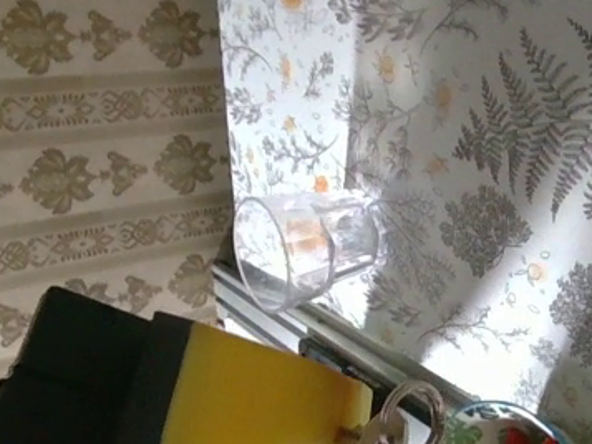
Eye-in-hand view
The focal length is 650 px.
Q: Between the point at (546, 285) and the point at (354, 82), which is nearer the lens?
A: The point at (546, 285).
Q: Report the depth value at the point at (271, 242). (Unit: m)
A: 0.635 m.
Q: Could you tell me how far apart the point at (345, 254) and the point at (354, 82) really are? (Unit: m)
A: 0.127 m.
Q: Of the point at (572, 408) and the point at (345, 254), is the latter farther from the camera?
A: Yes.
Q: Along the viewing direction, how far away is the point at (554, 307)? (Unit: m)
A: 0.348 m.
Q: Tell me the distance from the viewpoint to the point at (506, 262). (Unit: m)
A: 0.374 m.
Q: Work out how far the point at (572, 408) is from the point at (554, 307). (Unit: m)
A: 0.059 m.
